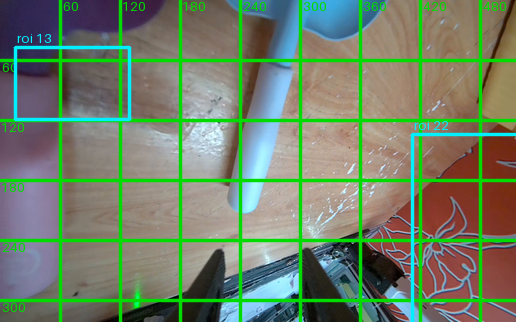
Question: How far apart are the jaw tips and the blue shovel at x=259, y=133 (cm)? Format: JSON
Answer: {"value_cm": 6.4}

